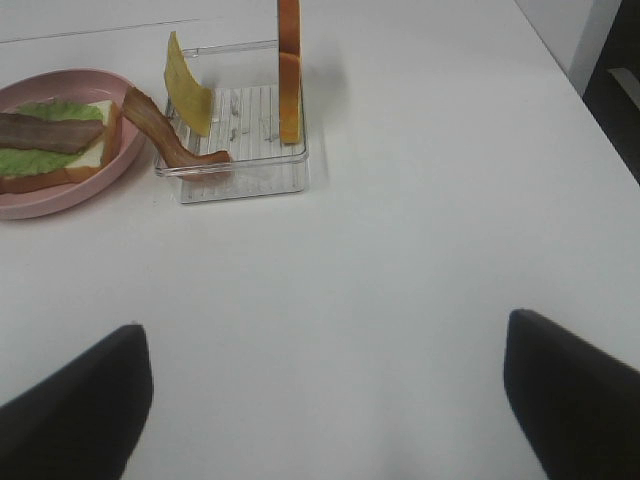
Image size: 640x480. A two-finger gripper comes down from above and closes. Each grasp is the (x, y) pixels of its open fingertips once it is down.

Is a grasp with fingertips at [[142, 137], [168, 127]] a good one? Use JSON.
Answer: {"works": false, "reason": "finger_hits_object"}

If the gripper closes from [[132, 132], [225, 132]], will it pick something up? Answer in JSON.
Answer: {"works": true}

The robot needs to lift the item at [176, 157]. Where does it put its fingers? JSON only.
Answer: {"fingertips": [[230, 198], [232, 143]]}

